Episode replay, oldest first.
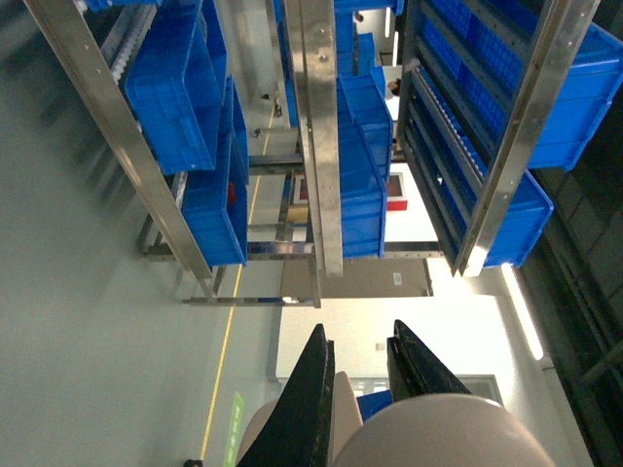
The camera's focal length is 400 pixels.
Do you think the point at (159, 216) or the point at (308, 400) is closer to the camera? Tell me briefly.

The point at (308, 400), by the look of it.

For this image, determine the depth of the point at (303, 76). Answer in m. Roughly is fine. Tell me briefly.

0.9 meters, roughly.

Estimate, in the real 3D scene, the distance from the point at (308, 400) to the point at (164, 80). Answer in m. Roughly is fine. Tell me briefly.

approx 1.2 meters

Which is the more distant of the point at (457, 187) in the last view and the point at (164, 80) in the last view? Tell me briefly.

I'd go with the point at (457, 187) in the last view.

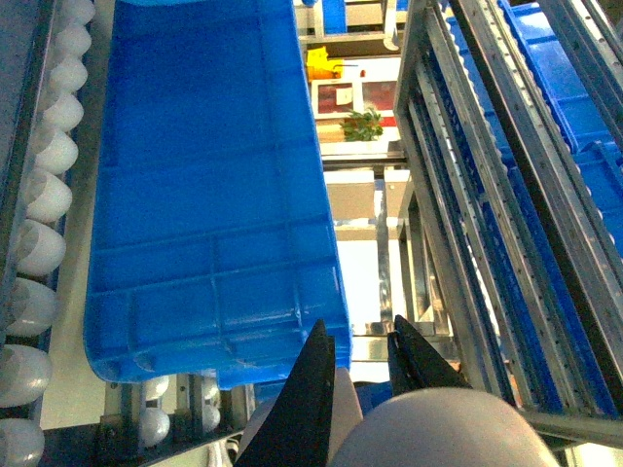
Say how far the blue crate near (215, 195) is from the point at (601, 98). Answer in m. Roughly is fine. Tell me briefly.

Best guess: 0.4 meters.

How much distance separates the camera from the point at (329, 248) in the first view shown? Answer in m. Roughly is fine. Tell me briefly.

It's roughly 1.5 meters from the lens.

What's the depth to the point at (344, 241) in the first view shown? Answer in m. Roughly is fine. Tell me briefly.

The depth is 1.5 meters.

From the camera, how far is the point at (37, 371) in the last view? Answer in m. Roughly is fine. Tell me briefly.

Its depth is about 0.2 meters.

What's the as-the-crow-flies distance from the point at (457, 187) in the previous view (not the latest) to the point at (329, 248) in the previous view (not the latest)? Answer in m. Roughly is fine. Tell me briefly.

Around 0.6 meters.

